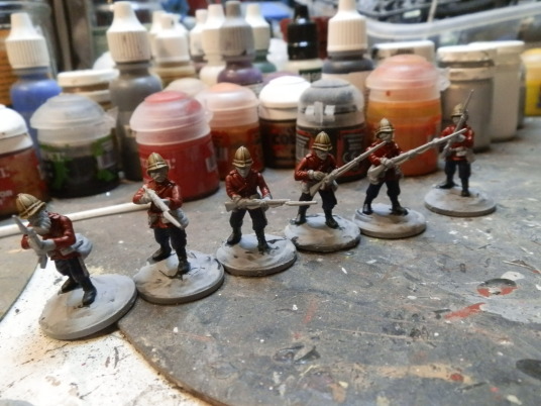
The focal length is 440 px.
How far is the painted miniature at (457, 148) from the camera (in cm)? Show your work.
Edge pixels: (465, 109), (461, 196)
True span ≈ 3.2 cm
Span in the image = √((465 - 461)² + (196 - 109)²) = 87 px
Distance from the camera = focal length · true span / span in the image = 440 · 3.2 / 87 = 16.2 cm
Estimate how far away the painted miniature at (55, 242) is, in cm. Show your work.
Edge pixels: (15, 199), (96, 291)
True span ≈ 3.1 cm
Span in the image = √((96 - 15)² + (291 - 199)²) = 123 px
Distance from the camera = focal length · true span / span in the image = 440 · 3.1 / 123 = 11.1 cm
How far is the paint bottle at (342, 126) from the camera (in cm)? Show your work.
Edge pixels: (339, 78), (339, 182)
True span ≈ 4.7 cm
Span in the image = 182 - 78 = 104 px
Distance from the camera = focal length · true span / span in the image = 440 · 4.7 / 104 = 19.9 cm
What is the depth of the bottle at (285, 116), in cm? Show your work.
Edge pixels: (288, 75), (271, 167)
True span ≈ 4.7 cm
Span in the image = √((288 - 271)² + (167 - 75)²) = 94 px
Distance from the camera = focal length · true span / span in the image = 440 · 4.7 / 94 = 22.0 cm
